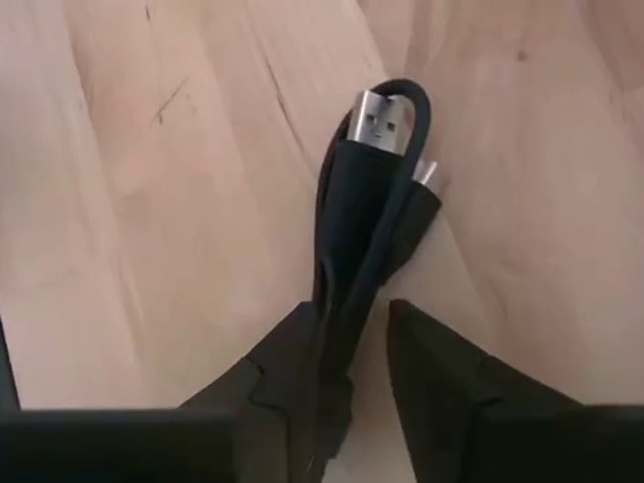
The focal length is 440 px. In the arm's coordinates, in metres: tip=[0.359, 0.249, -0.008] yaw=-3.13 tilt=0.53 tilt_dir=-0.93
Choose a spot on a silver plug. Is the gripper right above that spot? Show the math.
Silver plug: at (379, 120)
Spot straight below the gripper: (356, 317)
Gap right in the picture ≈ 0.007 m
Gap up in the picture ≈ 0.048 m
Picture right, in the arm's axes = (cos(yaw), sin(yaw)) = (cos(-3.13), sin(-3.13)) = (-1.000, -0.012)
Picture up, in the arm's axes = (-sin(yaw), cos(yaw)) = (0.012, -1.000)
Move = gap right × picture right + gap up × picture up = 0.007 × (-1.000, -0.012) + 0.048 × (0.012, -1.000) = (-0.006, -0.048) m
New position = tip + move = (0.359, 0.249) + (-0.006, -0.048) = (0.353, 0.201) m
Length of the move = √((-0.006)² + (-0.048)²) = 0.048 m
Lined up (within 0.02 m)? 0.048 ≥ 0.02, so no
